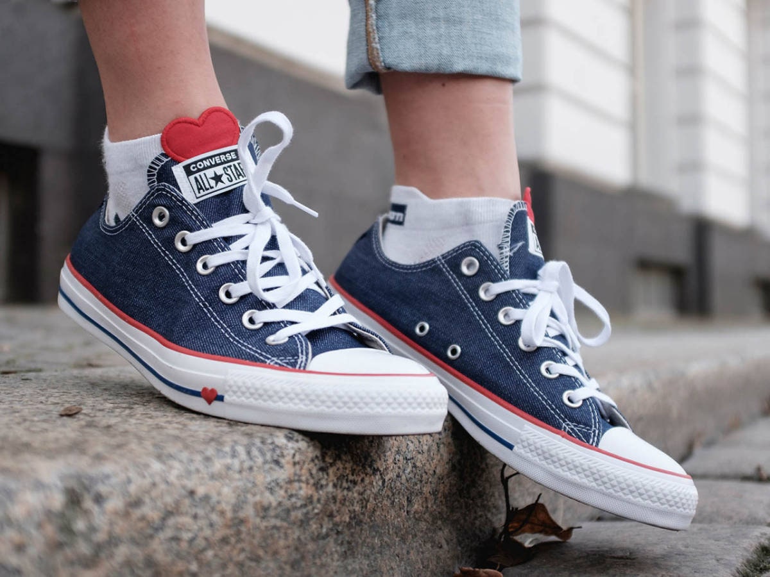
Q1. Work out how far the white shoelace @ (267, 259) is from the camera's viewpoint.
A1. Approximately 71.5 cm.

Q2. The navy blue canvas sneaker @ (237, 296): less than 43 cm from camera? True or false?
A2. False.

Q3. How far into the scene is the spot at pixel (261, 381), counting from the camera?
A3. Approximately 65.7 cm.

